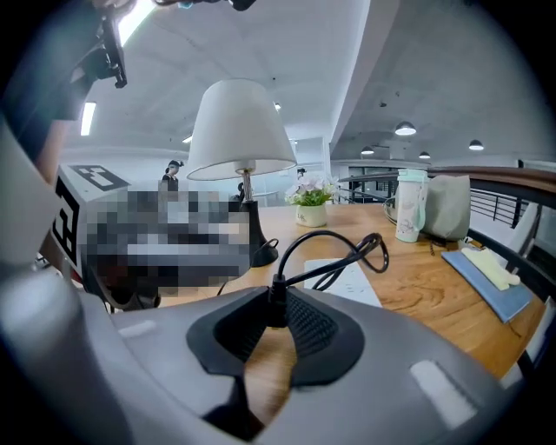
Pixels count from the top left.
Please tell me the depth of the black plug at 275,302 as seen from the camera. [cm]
About 10.2 centimetres.
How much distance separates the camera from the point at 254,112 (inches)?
Close to 6.3 inches.
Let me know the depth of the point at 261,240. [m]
Approximately 0.285 metres.
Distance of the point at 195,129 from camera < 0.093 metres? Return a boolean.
False
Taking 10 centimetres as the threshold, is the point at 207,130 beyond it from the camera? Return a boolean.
True
